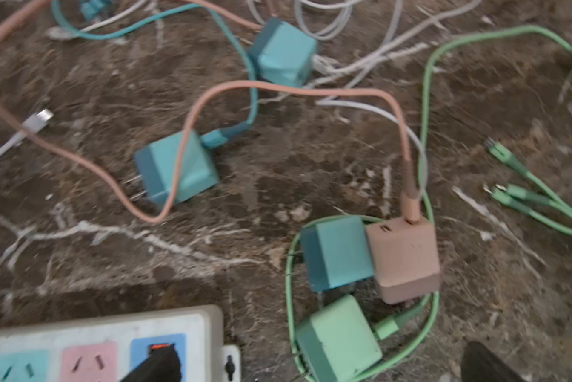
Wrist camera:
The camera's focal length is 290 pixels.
If a cloth is pulled across the picture starting from the left edge, which gets covered first: the green plug seen at 337,342 or the power strip seen at 45,331?
Answer:
the power strip
If you scanned the image starting at its right edge, which would you reach last, the pink socket seen at 88,378 or the teal charger seen at 337,257?
Answer:
the pink socket
Does the pink charger seen at 403,257 appear somewhere other than left of the photo's centre?
Answer:
yes
Sliding a ruler held flat across the picture from its bottom edge upward, which of the power strip seen at 45,331 or the pink charger seen at 403,257 does the ruler reach first?
Answer:
the power strip
If a divider were set up midway between the green plug seen at 337,342 and the power strip seen at 45,331, which compartment would the green plug seen at 337,342 end up in, from the camera's view: left or right?
Answer:
right
Suppose a toy car drives from the pink socket seen at 88,378 straight to the photo's left side. Does it have to cross the middle of the photo?
Answer:
no
